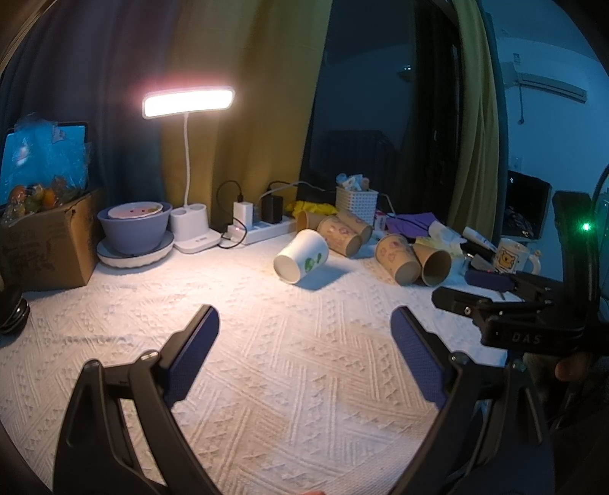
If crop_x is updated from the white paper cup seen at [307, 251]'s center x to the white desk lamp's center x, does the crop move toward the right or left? left
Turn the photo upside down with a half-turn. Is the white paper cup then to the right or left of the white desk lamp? left
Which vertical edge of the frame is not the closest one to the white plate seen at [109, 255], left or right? right
